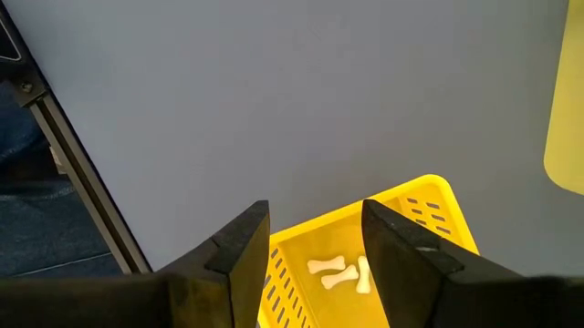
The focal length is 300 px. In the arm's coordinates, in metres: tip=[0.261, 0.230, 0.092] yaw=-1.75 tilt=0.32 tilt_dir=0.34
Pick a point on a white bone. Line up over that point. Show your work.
White bone: pixel (349, 274)
Spot straight below the gripper: (330, 180)
Offset right in the image ≈ 0.015 m
Offset up in the image ≈ -0.063 m
Image right, in the arm's axes = (cos(yaw), sin(yaw)) = (cos(-1.75), sin(-1.75)) = (-0.178, -0.984)
Image up, in the arm's axes = (-sin(yaw), cos(yaw)) = (0.984, -0.178)
Move = offset right × image right + offset up × image up = 0.015 × (-0.178, -0.984) + (-0.063) × (0.984, -0.178) = (-0.065, -0.004) m
New position = tip + move = (0.261, 0.230) + (-0.065, -0.004) = (0.196, 0.226) m
Distance to move = √((-0.065)² + (-0.004)²) = 0.065 m
Lined up before the move (within 0.02 m)? 0.065 ≥ 0.02, so no
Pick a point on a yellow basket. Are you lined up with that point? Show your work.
Yellow basket: pixel (303, 305)
Spot straight below the gripper: (330, 180)
Offset right in the image ≈ -0.017 m
Offset up in the image ≈ -0.086 m
Image right, in the arm's axes = (cos(yaw), sin(yaw)) = (cos(-1.75), sin(-1.75)) = (-0.178, -0.984)
Image up, in the arm's axes = (-sin(yaw), cos(yaw)) = (0.984, -0.178)
Move = offset right × image right + offset up × image up = -0.017 × (-0.178, -0.984) + (-0.086) × (0.984, -0.178) = (-0.082, 0.032) m
New position = tip + move = (0.261, 0.230) + (-0.082, 0.032) = (0.179, 0.262) m
Distance to move = √((-0.082)² + 0.032²) = 0.088 m
Lined up (within 0.02 m)? 0.088 ≥ 0.02, so no
